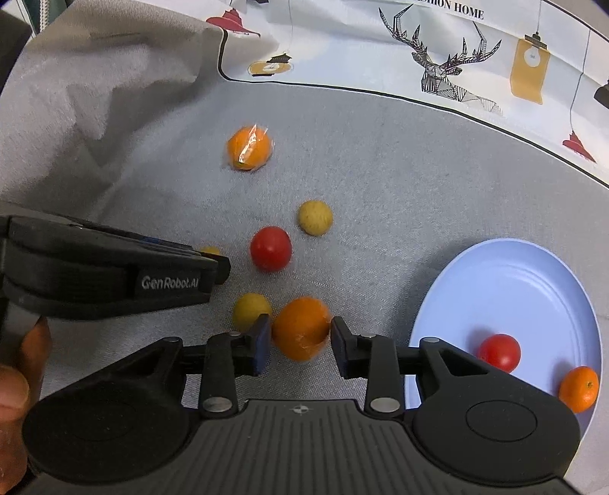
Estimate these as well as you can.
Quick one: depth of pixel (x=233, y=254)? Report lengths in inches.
8.5 in.

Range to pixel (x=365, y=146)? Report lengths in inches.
Pixel (x=365, y=146) sits about 10.2 in away.

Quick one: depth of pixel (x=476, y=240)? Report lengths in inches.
About 8.4 in.

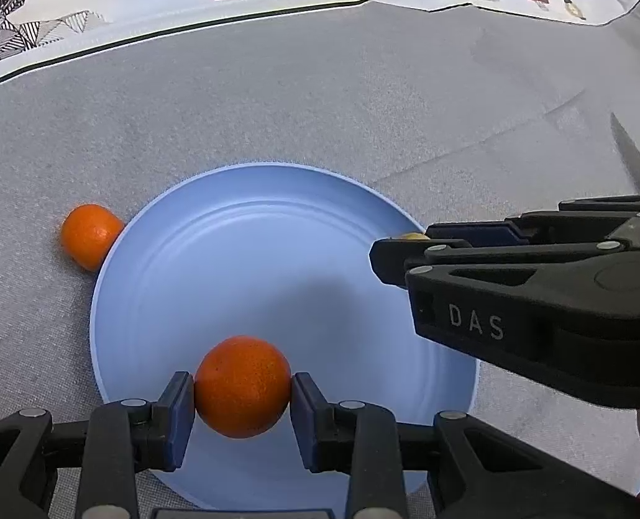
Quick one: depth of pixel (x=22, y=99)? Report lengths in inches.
10.8 in.

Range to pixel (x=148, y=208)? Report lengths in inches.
Pixel (x=148, y=208) sits about 8.9 in away.

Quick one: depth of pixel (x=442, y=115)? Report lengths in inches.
About 15.4 in.

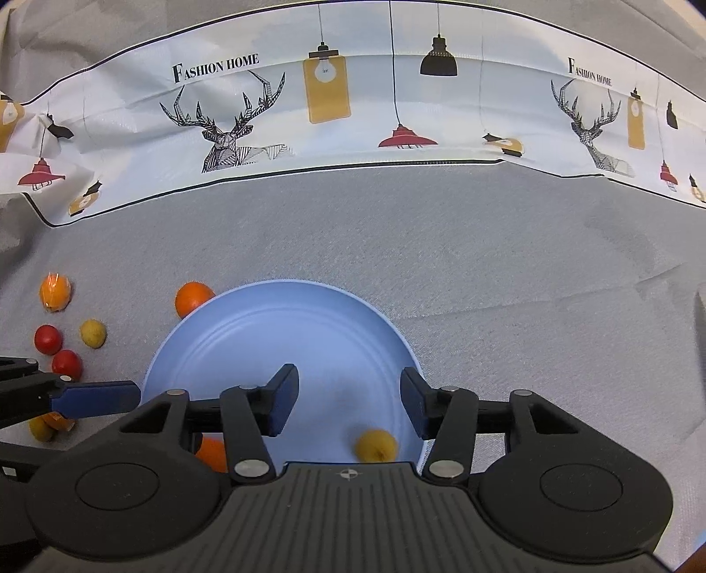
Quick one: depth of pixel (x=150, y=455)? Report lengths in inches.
2.1 in.

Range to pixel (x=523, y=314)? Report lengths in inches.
Pixel (x=523, y=314) sits about 10.3 in away.

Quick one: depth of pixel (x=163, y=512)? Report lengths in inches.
About 1.5 in.

